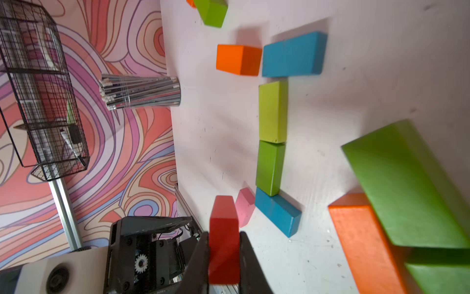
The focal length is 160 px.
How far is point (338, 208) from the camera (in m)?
0.120
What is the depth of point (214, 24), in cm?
25.2
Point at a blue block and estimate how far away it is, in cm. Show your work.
Location: (294, 56)
Edges: (263, 56), (324, 52)
Span in pixels = √((324 - 263)² + (56 - 52)²) = 61 px
Physical span ≈ 6.0 cm
Depth = focal length × physical span / span in pixels = 160 × 6.0 / 61 = 15.7 cm
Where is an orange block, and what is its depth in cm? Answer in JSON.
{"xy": [239, 59], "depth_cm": 19.0}
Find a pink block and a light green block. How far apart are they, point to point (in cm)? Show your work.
Pink block: pixel (245, 199), depth ≈ 24.8 cm
Light green block: pixel (273, 91), depth ≈ 17.4 cm
Difference across the image ≈ 13.1 cm
Depth difference = 24.8 - 17.4 = 7.4 cm
Total distance = √(difference across the image² + depth difference²) = √(13.1² + 7.4²) = 15.0 cm
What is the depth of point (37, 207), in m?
0.529
